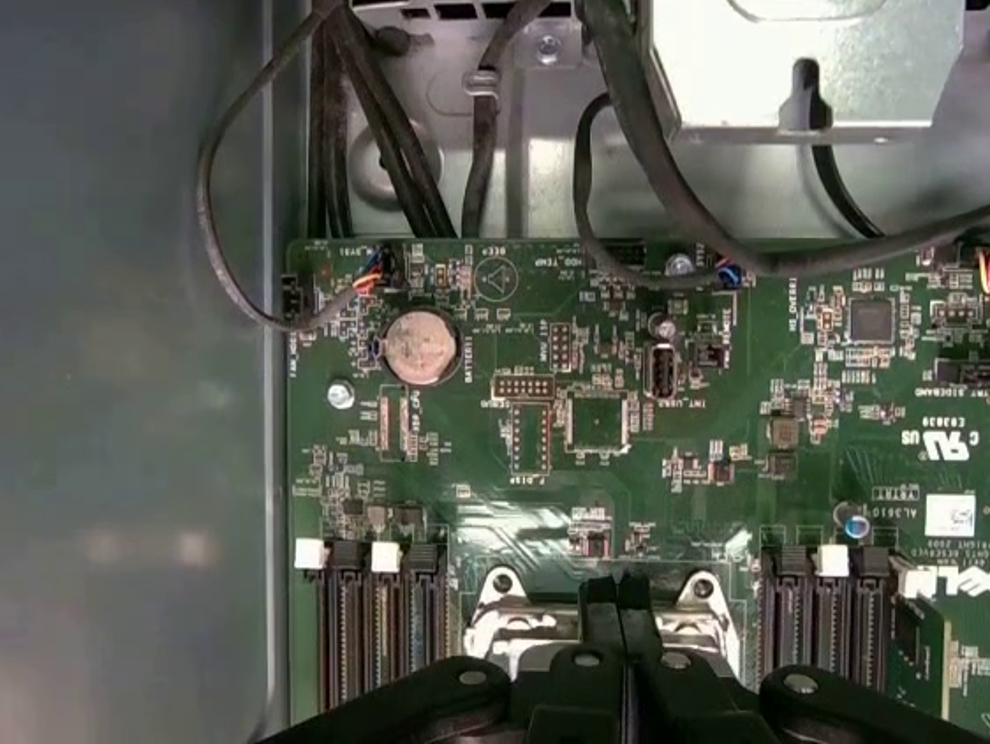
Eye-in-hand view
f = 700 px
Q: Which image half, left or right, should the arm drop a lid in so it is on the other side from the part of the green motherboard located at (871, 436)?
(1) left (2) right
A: 1
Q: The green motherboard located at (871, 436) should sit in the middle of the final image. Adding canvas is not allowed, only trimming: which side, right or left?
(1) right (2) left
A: 2
